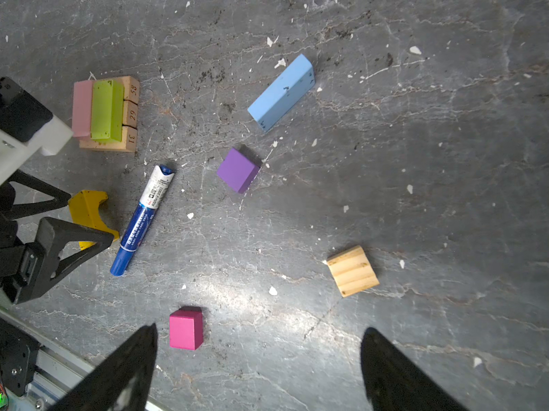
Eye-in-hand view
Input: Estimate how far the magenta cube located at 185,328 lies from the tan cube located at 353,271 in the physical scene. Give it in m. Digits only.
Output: 0.167
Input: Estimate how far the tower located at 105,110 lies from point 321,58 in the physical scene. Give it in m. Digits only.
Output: 0.227
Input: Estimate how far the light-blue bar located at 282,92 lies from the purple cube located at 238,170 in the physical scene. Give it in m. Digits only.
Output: 0.072
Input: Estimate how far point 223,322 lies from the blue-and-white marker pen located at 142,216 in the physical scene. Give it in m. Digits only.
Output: 0.133
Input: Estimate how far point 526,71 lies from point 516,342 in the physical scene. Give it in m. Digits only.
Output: 0.180
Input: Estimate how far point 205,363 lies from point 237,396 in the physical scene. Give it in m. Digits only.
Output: 0.043
